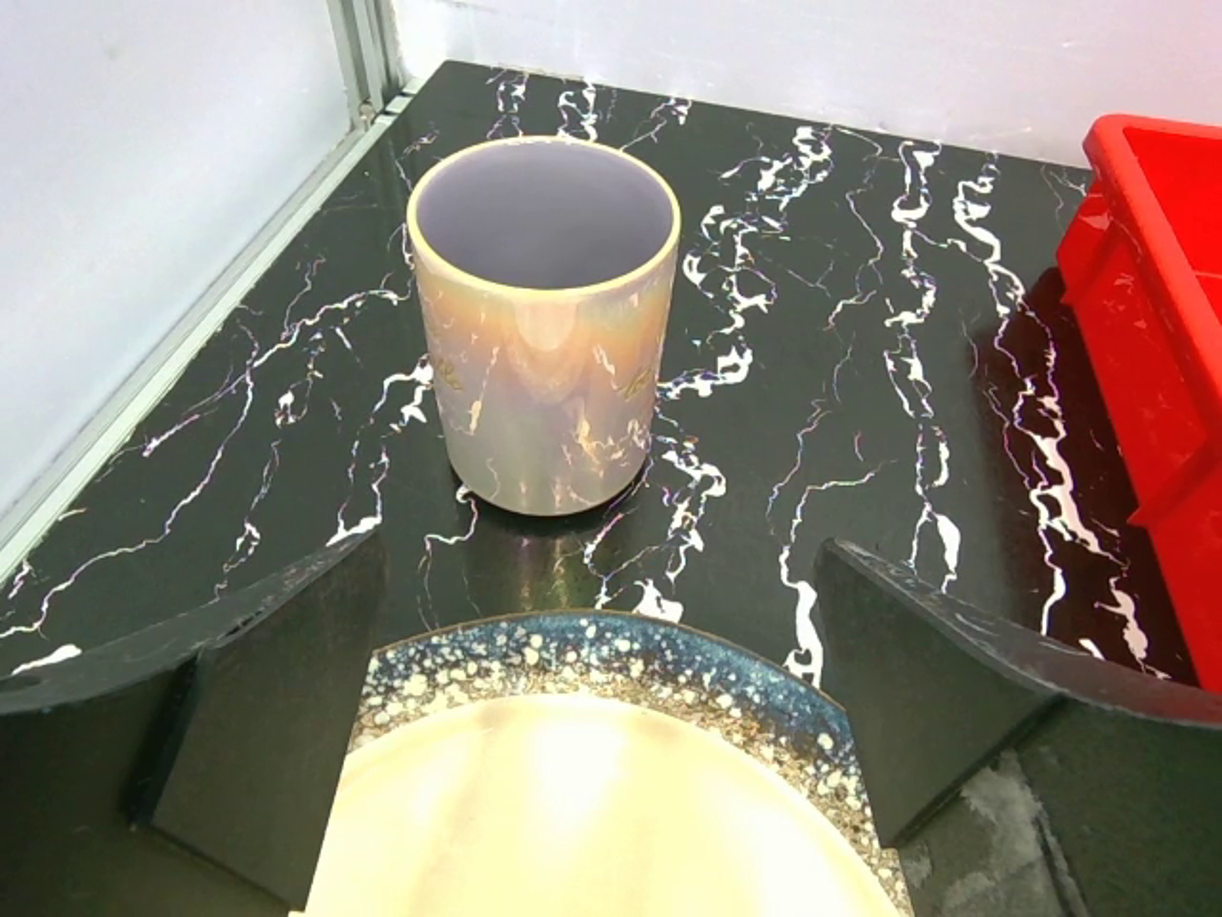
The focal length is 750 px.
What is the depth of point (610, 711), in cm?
24.2
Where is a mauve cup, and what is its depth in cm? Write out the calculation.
Position in the image: (545, 237)
Edges: (543, 138), (543, 514)
Size in the image = 514 - 138 = 376 px
Actual size: about 13.6 cm
Depth = focal length * actual size / size in the image = 750 * 13.6 / 376 = 27.1 cm
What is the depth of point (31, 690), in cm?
7.1
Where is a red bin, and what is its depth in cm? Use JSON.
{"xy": [1138, 256], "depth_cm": 32.4}
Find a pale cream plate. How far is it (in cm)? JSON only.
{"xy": [541, 807], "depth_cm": 22.3}
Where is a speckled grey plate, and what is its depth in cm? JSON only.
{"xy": [638, 660], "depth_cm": 24.8}
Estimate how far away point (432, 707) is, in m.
0.238
